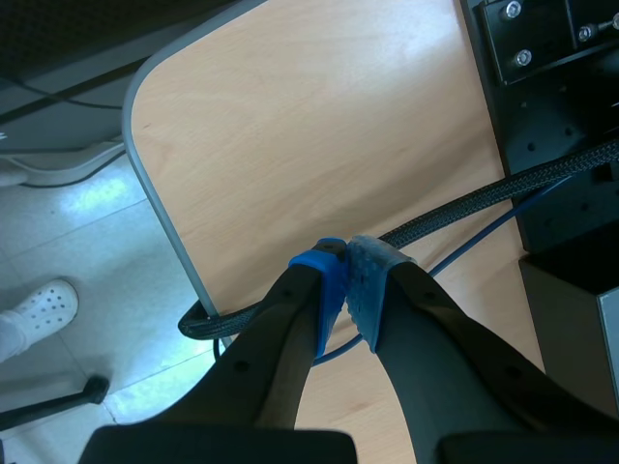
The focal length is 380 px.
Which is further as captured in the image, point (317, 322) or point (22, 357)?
point (22, 357)

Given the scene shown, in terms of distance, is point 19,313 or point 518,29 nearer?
point 518,29

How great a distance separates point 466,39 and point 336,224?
0.506 feet

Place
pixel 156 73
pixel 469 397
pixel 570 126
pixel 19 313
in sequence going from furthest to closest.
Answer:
1. pixel 19 313
2. pixel 570 126
3. pixel 156 73
4. pixel 469 397

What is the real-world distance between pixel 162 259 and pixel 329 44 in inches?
34.98

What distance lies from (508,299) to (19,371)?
1265 millimetres

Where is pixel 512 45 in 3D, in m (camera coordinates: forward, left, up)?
(0.247, -0.131, 0.127)

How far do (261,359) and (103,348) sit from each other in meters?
1.176

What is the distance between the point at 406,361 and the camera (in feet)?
0.316

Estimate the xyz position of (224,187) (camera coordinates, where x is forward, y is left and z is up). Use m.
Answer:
(0.261, 0.060, 0.036)

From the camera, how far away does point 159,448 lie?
4.6cm

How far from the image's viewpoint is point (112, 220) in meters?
0.976

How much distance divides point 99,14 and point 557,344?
18.15 inches

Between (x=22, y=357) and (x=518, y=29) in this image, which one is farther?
(x=22, y=357)

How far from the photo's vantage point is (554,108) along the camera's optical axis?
267 mm

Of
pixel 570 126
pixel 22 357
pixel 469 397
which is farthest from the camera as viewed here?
pixel 22 357

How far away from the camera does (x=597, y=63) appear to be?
0.261 metres

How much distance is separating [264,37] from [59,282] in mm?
1010

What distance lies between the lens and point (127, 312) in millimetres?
1038

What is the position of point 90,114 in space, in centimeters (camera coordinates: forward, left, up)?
(54.6, 32.2, 18.1)

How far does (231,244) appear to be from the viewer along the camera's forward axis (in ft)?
0.889

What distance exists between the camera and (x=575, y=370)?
0.278m

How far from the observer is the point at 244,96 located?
9.76 inches
